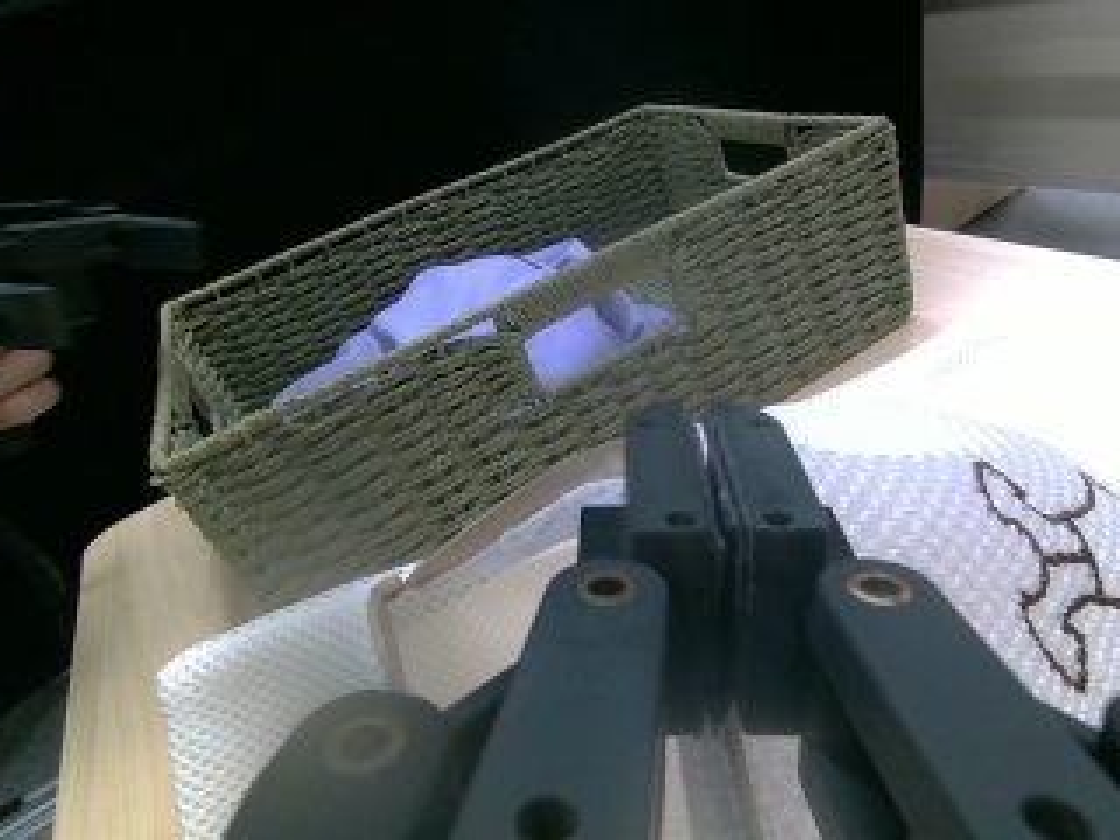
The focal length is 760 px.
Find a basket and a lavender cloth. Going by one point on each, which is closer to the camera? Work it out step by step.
Basket: pixel (327, 484), depth ~ 31.6 cm
Lavender cloth: pixel (453, 288), depth ~ 43.2 cm
Depths: 31.6 < 43.2
Closer: basket
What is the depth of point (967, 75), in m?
1.528
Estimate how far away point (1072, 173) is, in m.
1.476
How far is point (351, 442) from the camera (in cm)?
31.5
